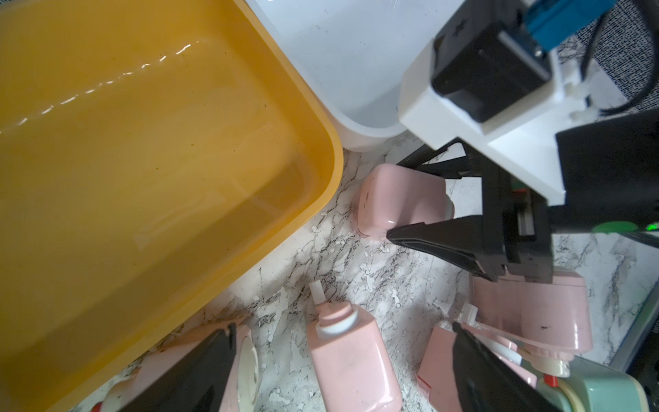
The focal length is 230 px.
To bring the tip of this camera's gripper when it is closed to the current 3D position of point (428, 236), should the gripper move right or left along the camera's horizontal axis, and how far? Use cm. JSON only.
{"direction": "right", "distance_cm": 6.0}

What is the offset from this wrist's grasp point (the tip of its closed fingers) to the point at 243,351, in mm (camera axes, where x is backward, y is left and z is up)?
(-57, 62, -38)

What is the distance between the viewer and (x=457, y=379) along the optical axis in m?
0.091

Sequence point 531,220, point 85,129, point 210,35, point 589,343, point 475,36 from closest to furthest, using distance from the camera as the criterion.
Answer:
point 475,36 < point 531,220 < point 589,343 < point 85,129 < point 210,35

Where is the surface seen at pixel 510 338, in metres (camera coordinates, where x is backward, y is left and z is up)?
(-0.214, -0.161, -0.112)

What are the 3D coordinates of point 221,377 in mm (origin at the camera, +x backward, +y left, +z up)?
(-88, 44, -60)

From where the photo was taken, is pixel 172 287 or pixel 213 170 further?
pixel 213 170

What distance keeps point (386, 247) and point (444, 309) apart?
9.1cm

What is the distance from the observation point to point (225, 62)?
0.253m

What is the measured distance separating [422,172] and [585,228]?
0.337ft

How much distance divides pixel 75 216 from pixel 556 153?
353 mm

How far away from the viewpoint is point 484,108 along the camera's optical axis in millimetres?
89

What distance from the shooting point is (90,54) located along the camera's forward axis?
0.684 feet

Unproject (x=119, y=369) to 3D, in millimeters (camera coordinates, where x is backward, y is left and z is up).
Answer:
(-139, 132, -91)

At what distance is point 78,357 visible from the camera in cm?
18.9

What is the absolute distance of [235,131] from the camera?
9.58 inches

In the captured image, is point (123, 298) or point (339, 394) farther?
point (123, 298)

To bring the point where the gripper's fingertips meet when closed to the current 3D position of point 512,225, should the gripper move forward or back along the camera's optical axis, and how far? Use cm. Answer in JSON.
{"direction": "forward", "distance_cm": 3.0}

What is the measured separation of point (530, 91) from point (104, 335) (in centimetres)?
32.0

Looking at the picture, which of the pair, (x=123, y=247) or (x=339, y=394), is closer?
(x=339, y=394)

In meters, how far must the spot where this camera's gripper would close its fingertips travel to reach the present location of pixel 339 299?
0.147

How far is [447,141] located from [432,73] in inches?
1.11

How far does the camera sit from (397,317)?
0.805 feet

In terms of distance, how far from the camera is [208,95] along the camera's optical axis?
0.244 meters

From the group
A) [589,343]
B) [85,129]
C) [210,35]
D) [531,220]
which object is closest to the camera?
[531,220]

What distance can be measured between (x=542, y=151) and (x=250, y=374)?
0.207 metres

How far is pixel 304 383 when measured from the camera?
0.715 feet
